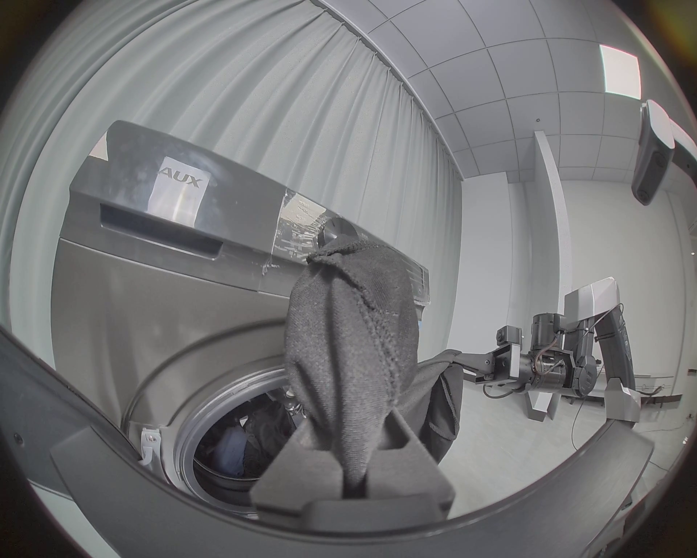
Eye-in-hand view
Measured from the camera, the surface at x=434, y=284 is 178.2 cm away.
The estimated depth of the surface at x=237, y=292 from the camera is 16.6 cm.
Out of the surface at x=338, y=126 and the surface at x=372, y=143, the one further from the camera is the surface at x=372, y=143.
The surface at x=385, y=131 appears at a camera distance of 116.9 cm.
Straight-line distance, the surface at x=434, y=284 to the surface at x=372, y=143: 137.8 cm.
Comparing how far the surface at x=500, y=270 and the surface at x=483, y=175 are from the camera, the farther is the surface at x=483, y=175.
The vector from the surface at x=385, y=131 to the surface at x=237, y=292 has a length of 155.1 cm.
